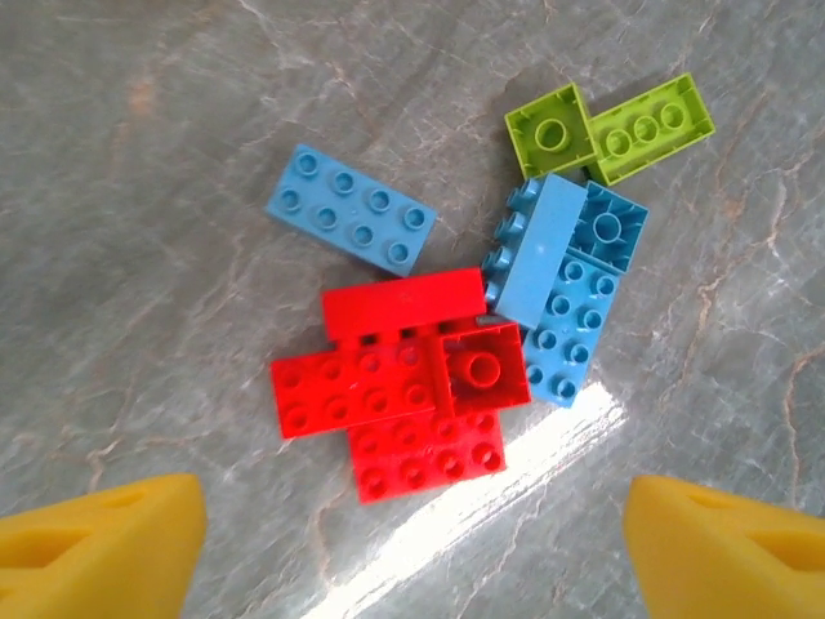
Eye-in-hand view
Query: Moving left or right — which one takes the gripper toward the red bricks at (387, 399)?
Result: Left
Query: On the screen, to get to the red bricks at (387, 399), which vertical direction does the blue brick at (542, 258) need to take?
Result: Down
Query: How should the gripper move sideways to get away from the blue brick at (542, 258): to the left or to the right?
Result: Left
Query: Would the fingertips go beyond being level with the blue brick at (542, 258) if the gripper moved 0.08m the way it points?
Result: No
